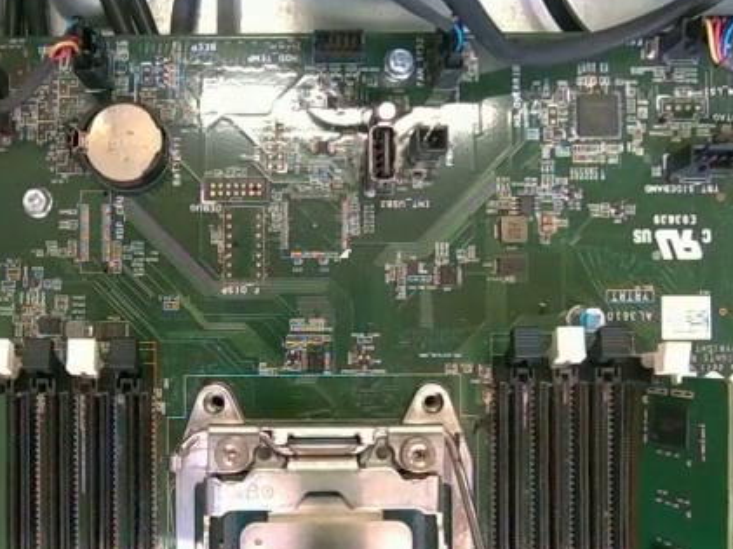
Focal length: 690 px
**hey which is further back, the spot at (707, 424) or the spot at (591, 427)
(A) the spot at (591, 427)
(B) the spot at (707, 424)**
(A)

**Range to the cpu located at (317, 535)?
(A) 16.4 centimeters
(B) 67.9 centimeters
(C) 33.4 centimeters
(D) 8.1 centimeters**
(A)

**Does the green motherboard located at (268, 253) sit beyond the 35 centimeters mark from the camera?
(A) No
(B) Yes**
(A)

**What is the depth value of the spot at (164, 448)?
(A) 3.8 centimeters
(B) 35.9 centimeters
(C) 17.0 centimeters
(D) 8.0 centimeters**
(C)

